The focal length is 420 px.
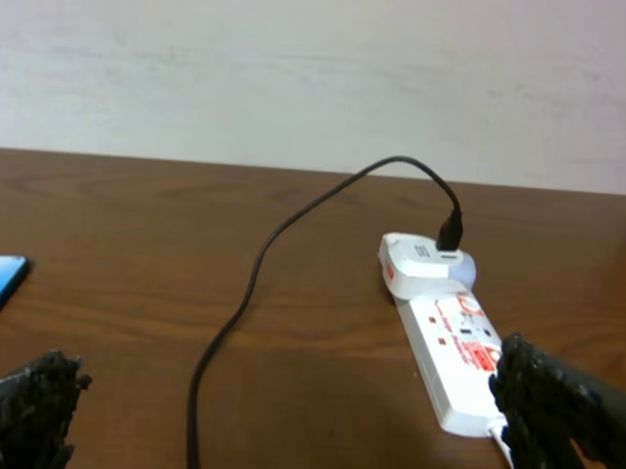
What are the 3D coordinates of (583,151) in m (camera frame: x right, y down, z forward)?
(0.389, -0.120, 0.644)

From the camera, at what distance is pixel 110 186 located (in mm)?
509

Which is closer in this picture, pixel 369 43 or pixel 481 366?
pixel 481 366

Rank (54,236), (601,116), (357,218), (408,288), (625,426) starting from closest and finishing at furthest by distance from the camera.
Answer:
(625,426) < (408,288) < (54,236) < (357,218) < (601,116)

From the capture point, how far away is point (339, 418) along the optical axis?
0.276 metres

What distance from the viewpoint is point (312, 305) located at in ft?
1.203

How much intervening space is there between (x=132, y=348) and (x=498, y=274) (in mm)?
351

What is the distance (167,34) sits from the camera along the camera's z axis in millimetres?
514

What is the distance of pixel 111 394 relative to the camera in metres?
0.267

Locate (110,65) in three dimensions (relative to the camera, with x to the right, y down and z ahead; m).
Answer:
(-0.264, -0.221, 0.526)

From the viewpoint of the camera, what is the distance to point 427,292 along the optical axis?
34.5 cm

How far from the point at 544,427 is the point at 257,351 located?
25.6 cm

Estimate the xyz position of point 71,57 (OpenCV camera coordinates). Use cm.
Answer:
(-31.3, -22.9, 51.7)

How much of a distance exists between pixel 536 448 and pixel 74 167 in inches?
23.93

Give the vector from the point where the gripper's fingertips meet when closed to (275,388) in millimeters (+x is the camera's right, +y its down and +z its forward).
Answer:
(-17, 72, 195)

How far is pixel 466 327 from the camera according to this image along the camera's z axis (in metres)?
0.324

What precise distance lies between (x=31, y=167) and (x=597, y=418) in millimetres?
640

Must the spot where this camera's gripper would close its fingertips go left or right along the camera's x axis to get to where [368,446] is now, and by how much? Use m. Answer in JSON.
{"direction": "right", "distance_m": 0.042}

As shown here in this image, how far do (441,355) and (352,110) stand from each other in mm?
389

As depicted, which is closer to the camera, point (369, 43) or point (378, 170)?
point (369, 43)

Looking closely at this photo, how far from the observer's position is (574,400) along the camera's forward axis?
75mm

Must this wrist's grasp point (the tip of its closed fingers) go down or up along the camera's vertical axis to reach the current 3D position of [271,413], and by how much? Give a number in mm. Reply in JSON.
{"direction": "down", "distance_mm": 81}

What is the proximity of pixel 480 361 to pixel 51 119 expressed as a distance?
596 mm

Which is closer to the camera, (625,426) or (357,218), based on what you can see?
(625,426)

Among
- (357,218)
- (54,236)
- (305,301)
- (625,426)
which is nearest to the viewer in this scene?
(625,426)

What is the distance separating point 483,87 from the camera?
589 millimetres

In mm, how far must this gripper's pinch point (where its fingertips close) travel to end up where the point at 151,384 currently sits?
219
